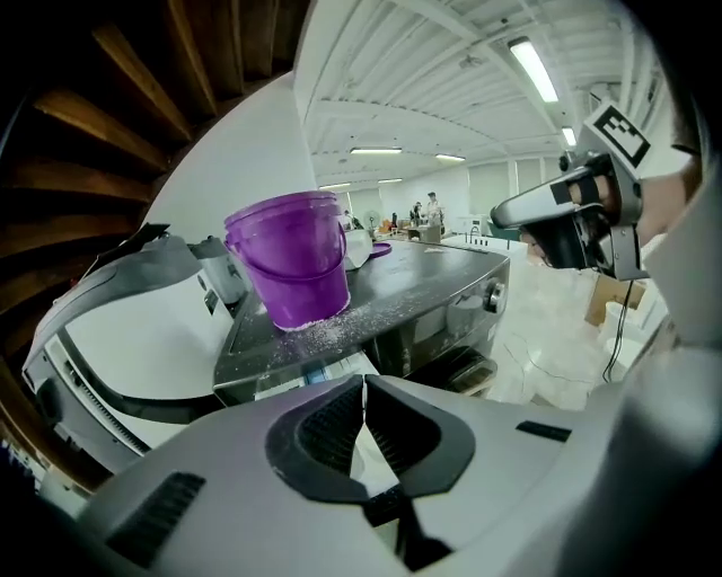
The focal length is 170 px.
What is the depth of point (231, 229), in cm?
16.3
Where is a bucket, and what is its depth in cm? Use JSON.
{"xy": [292, 265], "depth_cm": 18.7}
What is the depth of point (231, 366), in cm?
17.3
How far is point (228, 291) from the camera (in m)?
0.86
